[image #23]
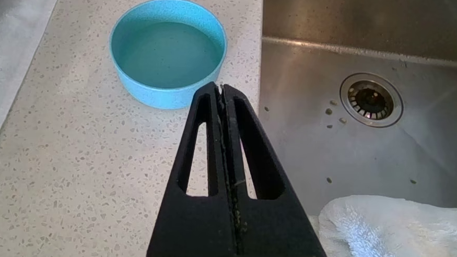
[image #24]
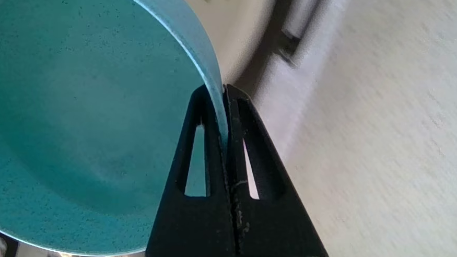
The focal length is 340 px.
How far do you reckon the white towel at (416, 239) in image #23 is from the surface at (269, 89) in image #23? approx. 32.3 centimetres
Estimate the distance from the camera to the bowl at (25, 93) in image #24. approx. 16.1 centimetres
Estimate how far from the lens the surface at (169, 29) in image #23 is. approx. 36.7 centimetres
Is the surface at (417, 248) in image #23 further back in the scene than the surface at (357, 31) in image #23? no
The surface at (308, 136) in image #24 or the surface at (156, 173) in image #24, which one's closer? the surface at (156, 173) in image #24
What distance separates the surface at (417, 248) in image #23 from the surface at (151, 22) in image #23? approx. 31.5 centimetres
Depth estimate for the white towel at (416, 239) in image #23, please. approx. 27.2 centimetres
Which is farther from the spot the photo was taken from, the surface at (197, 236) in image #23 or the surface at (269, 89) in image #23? the surface at (269, 89) in image #23
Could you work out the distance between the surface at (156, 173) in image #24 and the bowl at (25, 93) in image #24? approx. 7.9 centimetres
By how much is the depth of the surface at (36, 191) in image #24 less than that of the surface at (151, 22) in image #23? 19.3 centimetres
